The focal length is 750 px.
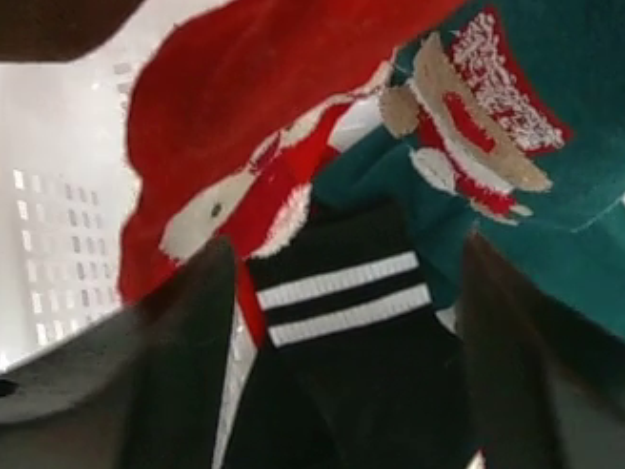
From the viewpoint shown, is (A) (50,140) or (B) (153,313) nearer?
(B) (153,313)

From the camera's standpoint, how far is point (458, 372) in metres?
0.295

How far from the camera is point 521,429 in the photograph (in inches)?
3.60

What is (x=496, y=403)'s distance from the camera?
10.7 centimetres

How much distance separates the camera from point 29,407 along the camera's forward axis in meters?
0.072

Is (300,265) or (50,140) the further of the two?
(300,265)

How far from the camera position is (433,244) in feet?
1.066

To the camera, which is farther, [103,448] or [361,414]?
[361,414]

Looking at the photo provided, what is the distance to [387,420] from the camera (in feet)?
0.916

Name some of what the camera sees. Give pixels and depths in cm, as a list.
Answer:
- black striped sock (342, 401): 29.1 cm

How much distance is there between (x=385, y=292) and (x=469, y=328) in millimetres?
208

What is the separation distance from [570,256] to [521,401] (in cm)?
23.7

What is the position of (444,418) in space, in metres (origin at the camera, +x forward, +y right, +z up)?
(0.278, 0.049, -0.067)

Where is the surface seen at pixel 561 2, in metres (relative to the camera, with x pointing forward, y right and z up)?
(0.139, 0.048, 0.045)

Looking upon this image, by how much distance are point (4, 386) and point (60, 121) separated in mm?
219

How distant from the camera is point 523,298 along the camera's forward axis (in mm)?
108

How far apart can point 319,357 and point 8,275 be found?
138 mm

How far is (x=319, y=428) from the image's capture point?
316mm
